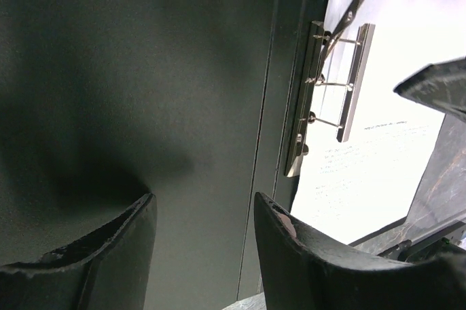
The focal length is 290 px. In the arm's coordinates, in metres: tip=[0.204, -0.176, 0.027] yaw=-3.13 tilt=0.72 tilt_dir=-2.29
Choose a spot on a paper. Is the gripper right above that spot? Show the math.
Paper: pixel (362, 173)
Spot straight below the gripper: (187, 186)
Offset right in the picture ~ 0.174 m
Offset up in the picture ~ -0.031 m (as if seen from straight overhead; perspective puts the point's pixel above the landing spot)
Picture right, in the arm's axes = (cos(yaw), sin(yaw)) = (cos(-3.13), sin(-3.13)) = (-1.000, -0.012)
Picture up, in the arm's axes = (-sin(yaw), cos(yaw)) = (0.012, -1.000)
Move = offset right * picture right + offset up * picture up = 0.174 * (-1.000, -0.012) + (-0.031) * (0.012, -1.000) = (-0.174, 0.029) m
Goal = tip + move = (0.204, -0.176) + (-0.174, 0.029) = (0.030, -0.147) m
Length of the move = sqrt((-0.174)**2 + 0.029**2) = 0.176 m
Lined up (within 0.02 m)? 0.176 >= 0.02, so no
